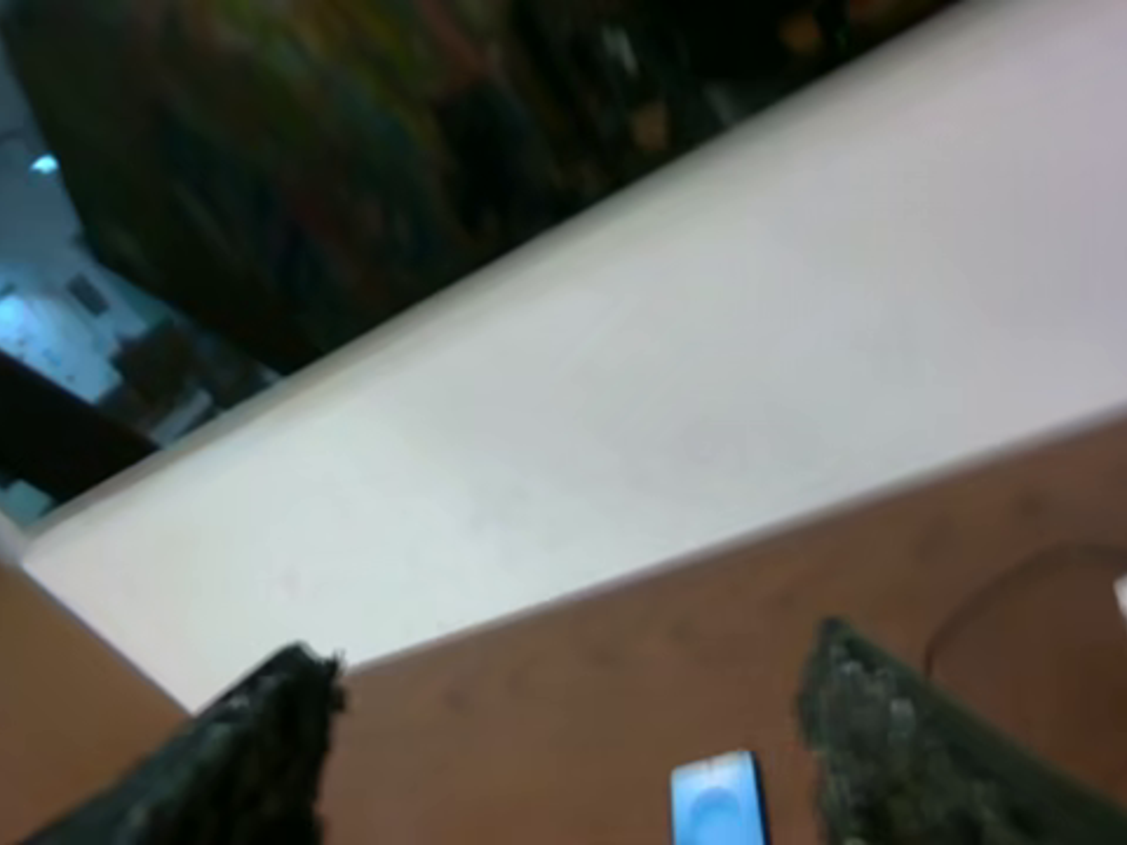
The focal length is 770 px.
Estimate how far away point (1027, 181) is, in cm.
60.1
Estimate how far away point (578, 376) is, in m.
0.747
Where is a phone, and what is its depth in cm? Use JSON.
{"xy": [714, 785], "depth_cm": 60.7}
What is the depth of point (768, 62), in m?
0.639
